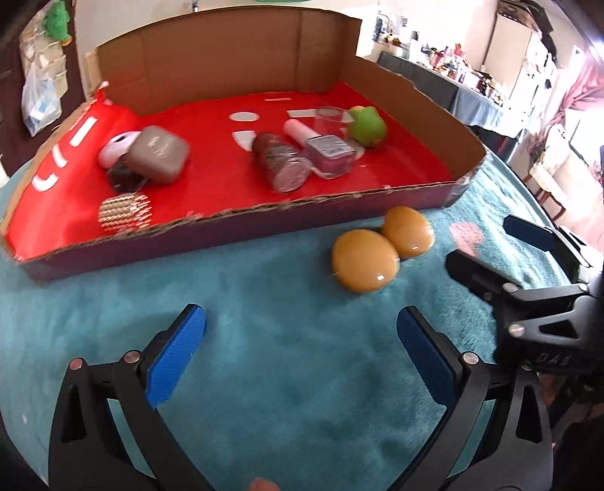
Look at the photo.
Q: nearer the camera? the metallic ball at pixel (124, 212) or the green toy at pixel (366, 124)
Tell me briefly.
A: The metallic ball is nearer the lens.
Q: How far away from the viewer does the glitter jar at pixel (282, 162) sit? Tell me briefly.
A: It's roughly 5.8 inches from the lens.
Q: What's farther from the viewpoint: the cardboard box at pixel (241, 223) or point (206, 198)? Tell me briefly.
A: Point (206, 198) is further.
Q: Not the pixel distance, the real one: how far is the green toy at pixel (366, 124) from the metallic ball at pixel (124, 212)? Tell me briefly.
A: About 8.5 inches apart.
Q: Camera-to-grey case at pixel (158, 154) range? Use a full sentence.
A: The camera is 5.6 inches from the grey case at pixel (158, 154).
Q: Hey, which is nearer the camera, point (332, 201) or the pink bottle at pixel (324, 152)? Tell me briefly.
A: Pretty sure it's point (332, 201).
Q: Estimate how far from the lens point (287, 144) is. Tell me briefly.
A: Around 6.3 inches.
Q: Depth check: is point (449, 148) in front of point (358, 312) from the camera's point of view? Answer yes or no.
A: No.
